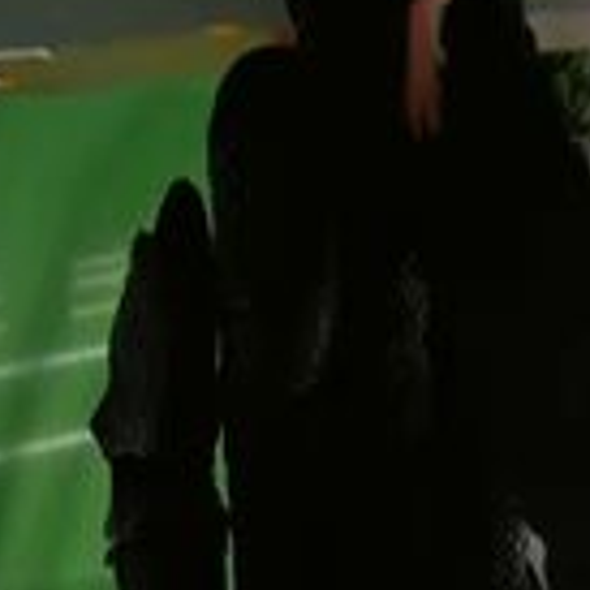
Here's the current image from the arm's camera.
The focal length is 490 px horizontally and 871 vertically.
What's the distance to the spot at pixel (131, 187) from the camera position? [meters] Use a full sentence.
The spot at pixel (131, 187) is at a depth of 1.219 meters.

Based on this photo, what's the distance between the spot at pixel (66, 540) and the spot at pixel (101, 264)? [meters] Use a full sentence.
The segment joining the spot at pixel (66, 540) and the spot at pixel (101, 264) has a length of 0.412 meters.

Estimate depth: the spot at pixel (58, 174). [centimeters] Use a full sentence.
Looking through the camera, the spot at pixel (58, 174) is about 117.6 centimeters away.

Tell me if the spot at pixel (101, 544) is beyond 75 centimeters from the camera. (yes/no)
yes

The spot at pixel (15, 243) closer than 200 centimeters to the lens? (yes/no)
yes

